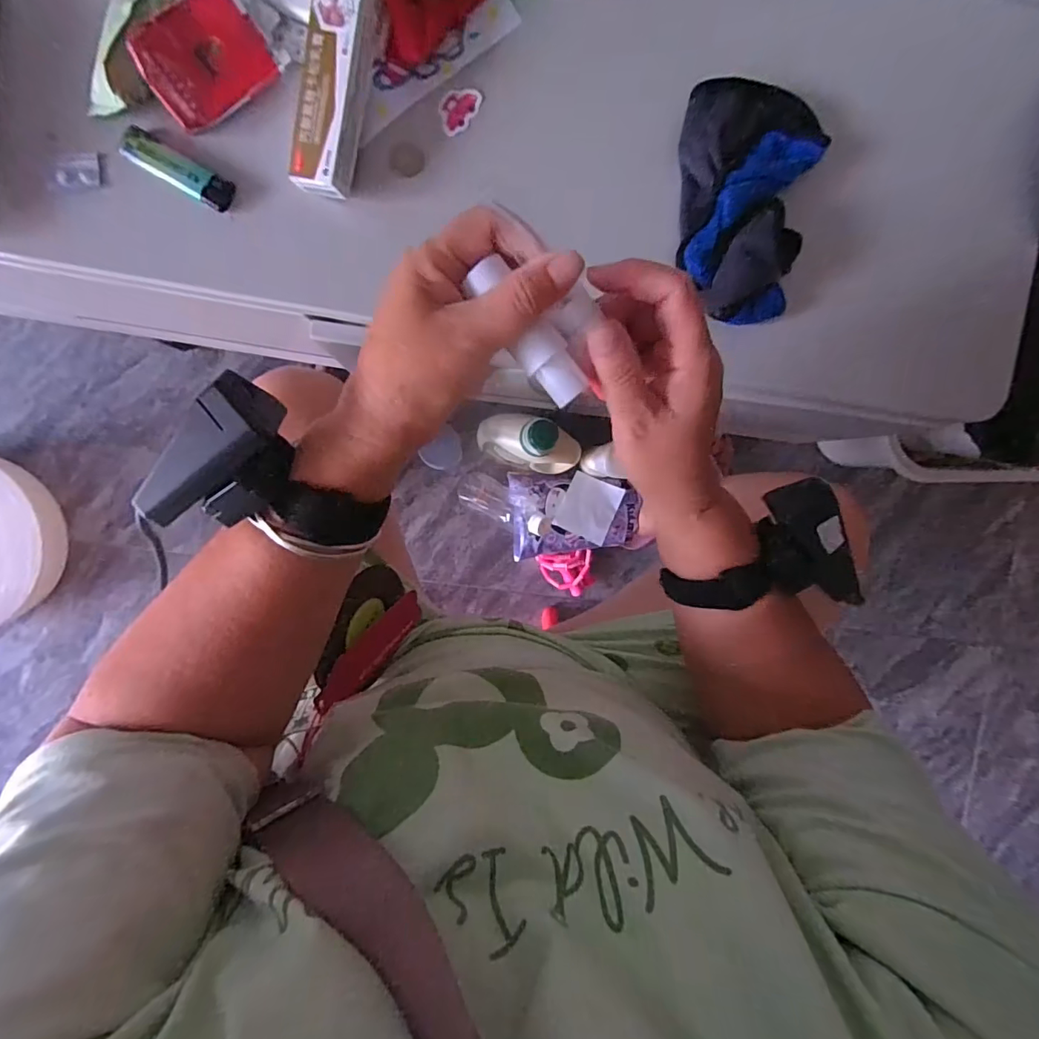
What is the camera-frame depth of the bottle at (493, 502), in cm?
73.7
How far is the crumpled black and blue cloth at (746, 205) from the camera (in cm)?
38.0
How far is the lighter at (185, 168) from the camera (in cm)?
35.3
